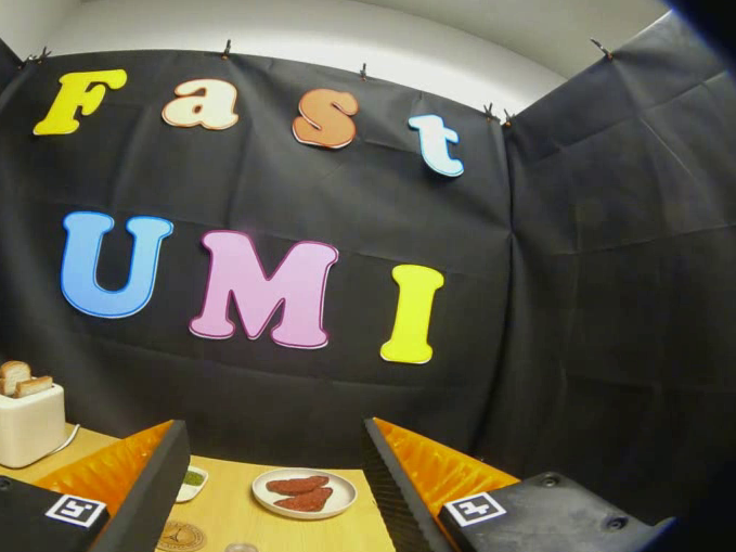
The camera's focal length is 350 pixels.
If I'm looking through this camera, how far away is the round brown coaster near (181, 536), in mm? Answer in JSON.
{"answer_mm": 297}
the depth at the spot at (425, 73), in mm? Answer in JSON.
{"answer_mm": 1304}
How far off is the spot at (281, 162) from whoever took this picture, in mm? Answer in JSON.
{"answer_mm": 894}
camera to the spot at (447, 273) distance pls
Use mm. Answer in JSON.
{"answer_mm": 975}
